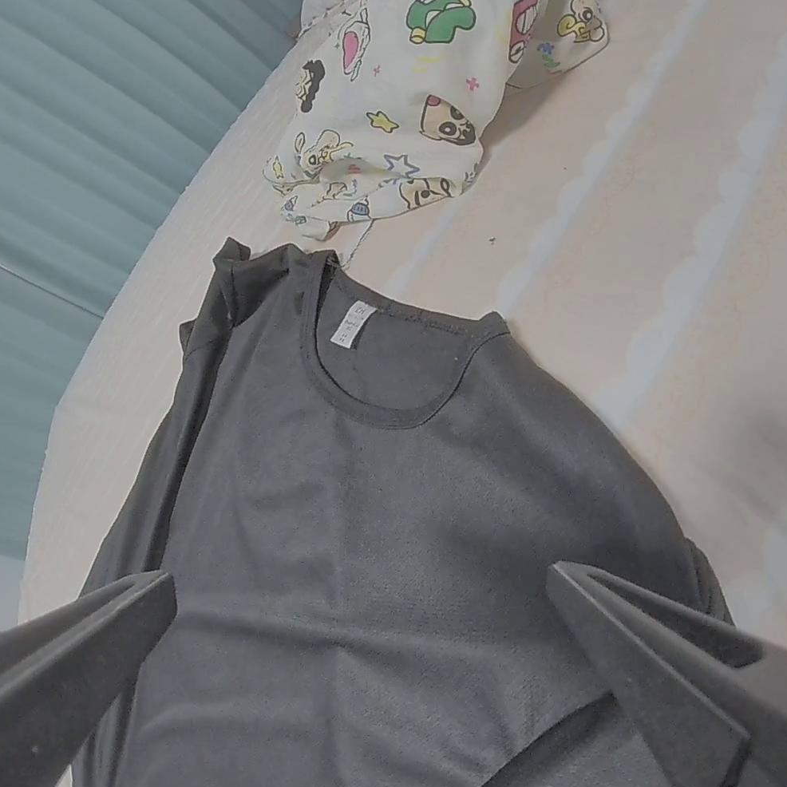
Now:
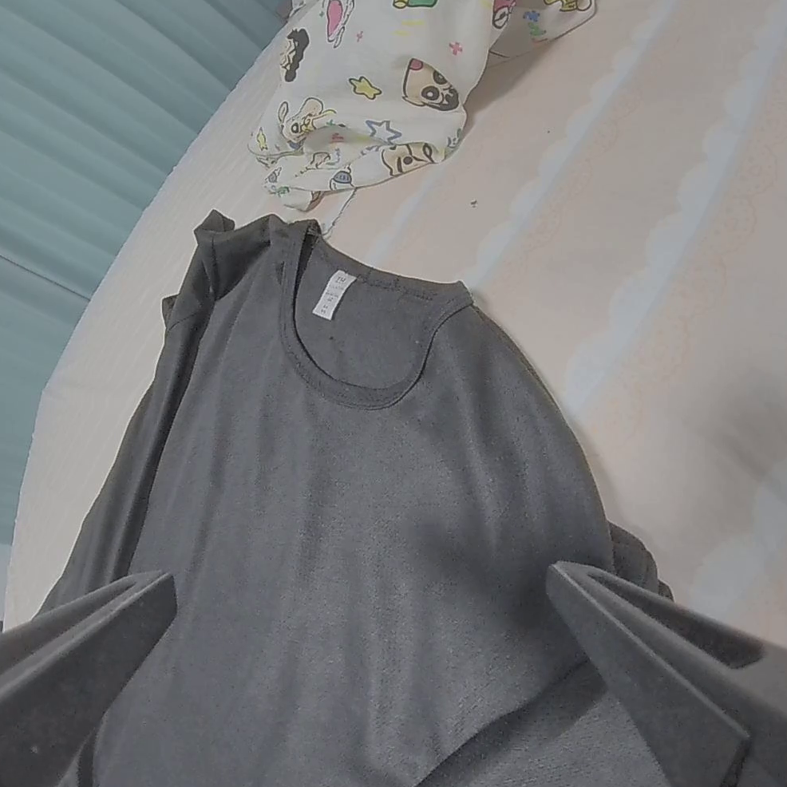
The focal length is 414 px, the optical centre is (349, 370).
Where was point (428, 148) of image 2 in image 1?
[445, 182]
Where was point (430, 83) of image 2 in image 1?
[447, 119]
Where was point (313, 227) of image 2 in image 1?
[331, 257]
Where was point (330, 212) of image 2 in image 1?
[348, 243]
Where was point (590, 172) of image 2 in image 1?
[607, 211]
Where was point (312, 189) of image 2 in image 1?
[329, 219]
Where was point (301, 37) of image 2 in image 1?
[316, 69]
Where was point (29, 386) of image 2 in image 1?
[42, 402]
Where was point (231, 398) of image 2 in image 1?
[253, 428]
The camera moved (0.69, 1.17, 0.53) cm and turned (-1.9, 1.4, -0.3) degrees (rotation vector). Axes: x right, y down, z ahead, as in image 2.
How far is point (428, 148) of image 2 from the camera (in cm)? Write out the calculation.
In image 1: (445, 182)
Lens distortion: too large to triangulate
Depth by eye ≈ 24.2 cm
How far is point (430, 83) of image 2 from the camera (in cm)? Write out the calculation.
In image 1: (447, 119)
Lens distortion: too large to triangulate
Depth by eye ≈ 21.5 cm
